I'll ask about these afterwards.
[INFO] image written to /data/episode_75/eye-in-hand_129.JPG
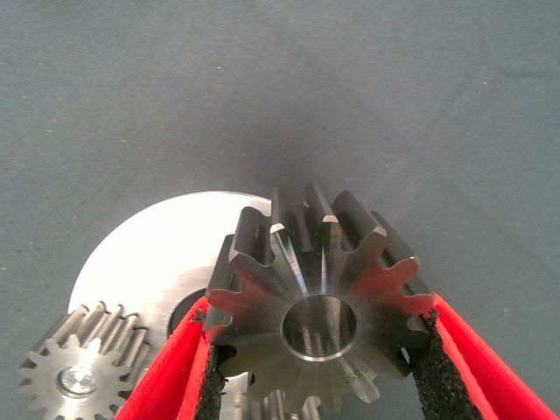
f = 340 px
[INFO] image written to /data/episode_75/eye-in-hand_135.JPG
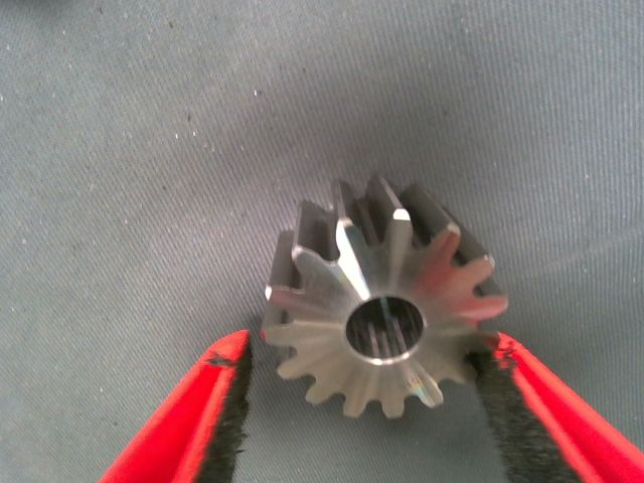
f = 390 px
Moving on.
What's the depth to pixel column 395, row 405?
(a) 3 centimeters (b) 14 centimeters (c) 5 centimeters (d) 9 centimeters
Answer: d
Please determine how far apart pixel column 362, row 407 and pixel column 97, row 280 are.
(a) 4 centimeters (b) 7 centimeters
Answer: b
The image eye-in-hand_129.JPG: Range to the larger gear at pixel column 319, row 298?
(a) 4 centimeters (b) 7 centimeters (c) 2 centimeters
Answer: b
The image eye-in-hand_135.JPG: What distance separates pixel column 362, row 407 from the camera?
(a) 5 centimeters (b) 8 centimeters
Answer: b
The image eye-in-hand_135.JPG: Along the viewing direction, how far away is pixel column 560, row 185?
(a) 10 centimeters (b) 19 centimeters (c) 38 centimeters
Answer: a
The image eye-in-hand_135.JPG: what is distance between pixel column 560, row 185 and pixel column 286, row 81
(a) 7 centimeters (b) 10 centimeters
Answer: a
